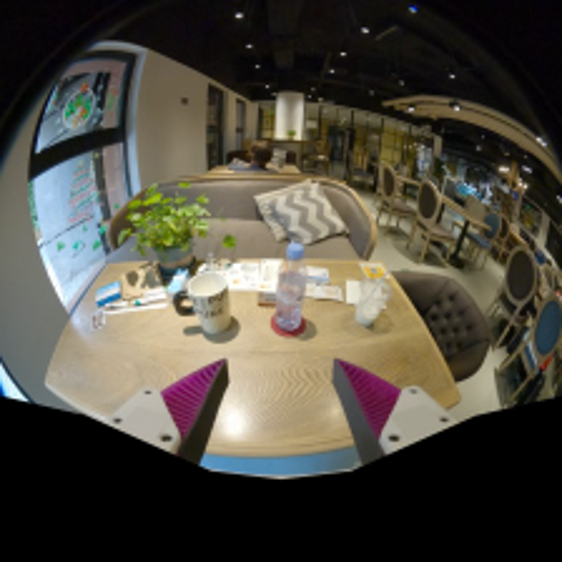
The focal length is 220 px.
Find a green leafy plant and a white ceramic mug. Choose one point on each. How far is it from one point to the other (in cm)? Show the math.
Green leafy plant: pixel (166, 224), depth ~ 56.2 cm
White ceramic mug: pixel (217, 312), depth ~ 46.2 cm
Difference across the image ~ 30.3 cm
Depth difference = 56.2 - 46.2 = 10.0 cm
Distance = sqrt(difference across the image**2 + depth difference**2) = sqrt(30.3**2 + 10.0**2) = 31.9 cm
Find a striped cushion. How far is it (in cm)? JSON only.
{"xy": [307, 217], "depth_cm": 134.1}
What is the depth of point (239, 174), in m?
1.54
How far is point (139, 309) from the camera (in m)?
0.54
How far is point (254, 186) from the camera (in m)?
1.48
